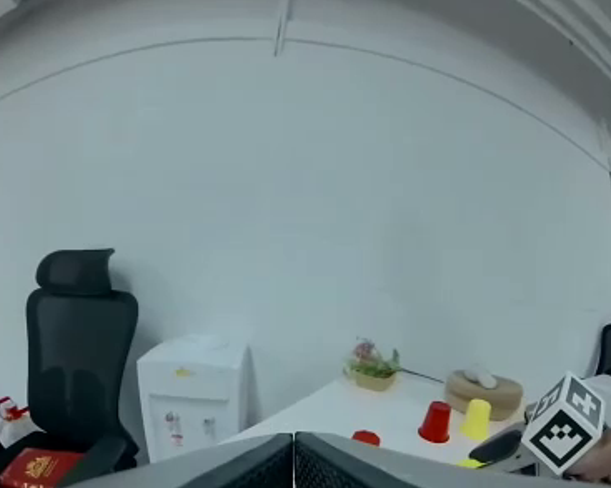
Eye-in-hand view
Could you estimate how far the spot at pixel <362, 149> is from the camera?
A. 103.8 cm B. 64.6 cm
A.
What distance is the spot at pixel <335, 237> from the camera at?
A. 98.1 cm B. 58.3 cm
A.
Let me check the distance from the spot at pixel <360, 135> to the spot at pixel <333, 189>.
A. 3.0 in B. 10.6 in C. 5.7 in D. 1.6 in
B.
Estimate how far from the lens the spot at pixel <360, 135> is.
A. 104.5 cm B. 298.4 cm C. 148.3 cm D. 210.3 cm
A.
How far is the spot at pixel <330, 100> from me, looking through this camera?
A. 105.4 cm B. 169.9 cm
A.
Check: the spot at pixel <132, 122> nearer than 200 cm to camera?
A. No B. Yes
B.
